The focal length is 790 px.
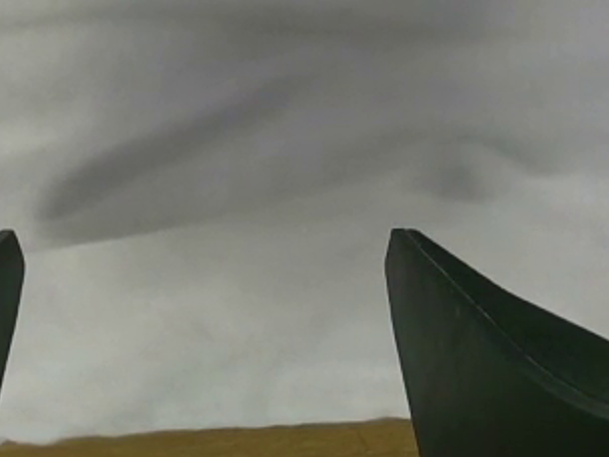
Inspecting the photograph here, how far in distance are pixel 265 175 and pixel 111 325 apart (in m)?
0.060

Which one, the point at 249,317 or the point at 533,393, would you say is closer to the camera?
the point at 533,393

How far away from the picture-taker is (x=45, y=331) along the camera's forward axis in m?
0.197

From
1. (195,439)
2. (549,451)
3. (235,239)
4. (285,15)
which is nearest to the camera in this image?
(549,451)

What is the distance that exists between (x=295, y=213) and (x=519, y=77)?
0.054 metres

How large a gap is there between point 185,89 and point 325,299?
0.062 m

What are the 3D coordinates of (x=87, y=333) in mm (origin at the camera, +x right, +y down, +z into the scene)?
(-55, 26, 197)

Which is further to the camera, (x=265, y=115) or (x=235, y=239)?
(x=235, y=239)

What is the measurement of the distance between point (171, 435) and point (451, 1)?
0.141 metres

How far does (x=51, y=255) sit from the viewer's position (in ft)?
0.594

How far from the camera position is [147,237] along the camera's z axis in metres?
0.177

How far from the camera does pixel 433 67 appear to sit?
0.149 m

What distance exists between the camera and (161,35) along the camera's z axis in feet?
0.478

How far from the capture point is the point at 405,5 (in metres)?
0.142

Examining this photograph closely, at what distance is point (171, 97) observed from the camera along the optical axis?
154 mm

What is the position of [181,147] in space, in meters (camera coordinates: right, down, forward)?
(-0.026, -0.017, 0.162)

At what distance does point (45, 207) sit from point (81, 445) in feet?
0.281

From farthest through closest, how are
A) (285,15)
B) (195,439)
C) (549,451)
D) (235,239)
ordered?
1. (195,439)
2. (235,239)
3. (285,15)
4. (549,451)

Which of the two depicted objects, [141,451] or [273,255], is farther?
[141,451]

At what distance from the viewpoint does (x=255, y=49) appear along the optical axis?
0.147 m

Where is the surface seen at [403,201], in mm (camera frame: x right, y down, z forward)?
(21, -6, 169)

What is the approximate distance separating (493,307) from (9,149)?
0.353 ft

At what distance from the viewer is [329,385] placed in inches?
8.11
